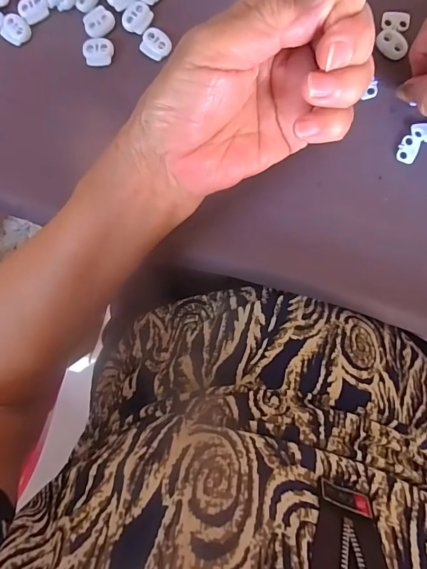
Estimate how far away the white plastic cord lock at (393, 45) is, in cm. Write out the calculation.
Edges: (375, 45), (408, 45)
Actual size ≈ 2.2 cm
Size in pixels = 408 - 375 = 33 px
Focal length ≈ 390 px
Distance = focal length * actual size / size in pixels = 390 * 2.2 / 33 = 26.0 cm
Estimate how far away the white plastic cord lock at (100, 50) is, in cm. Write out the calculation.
Edges: (82, 52), (114, 52)
Actual size ≈ 2.3 cm
Size in pixels = 114 - 82 = 32 px
Distance = focal length * actual size / size in pixels = 390 * 2.3 / 32 = 28.0 cm
